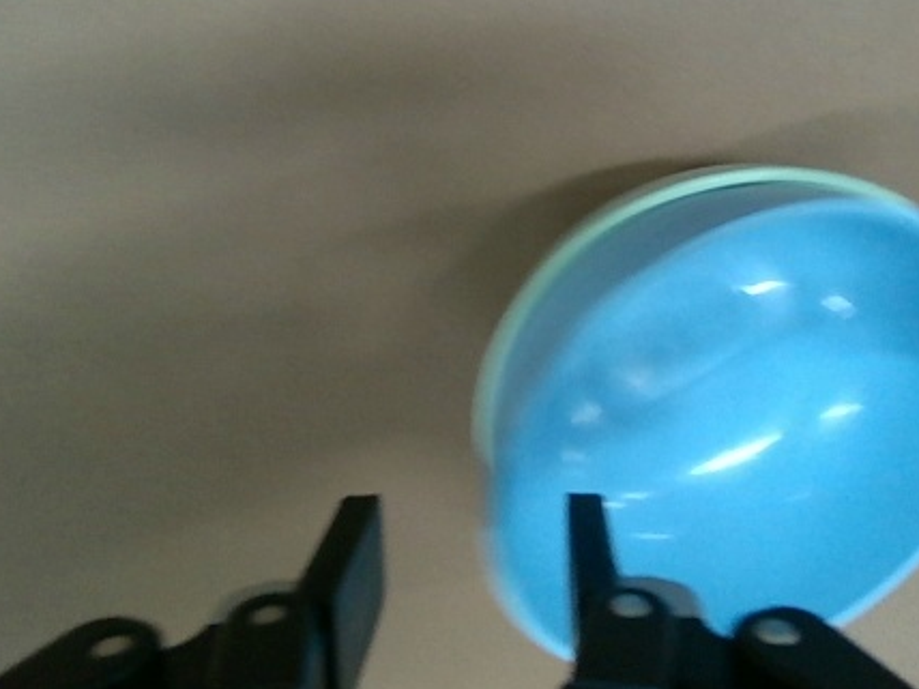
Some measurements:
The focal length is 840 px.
distance camera to the blue cup at (761,355) = 241 millimetres.
required vertical gripper shift to the blue cup at (761,355), wrist frame = 18 millimetres up.
the blue cup at (761,355) side relative to gripper (left/right) = Right.
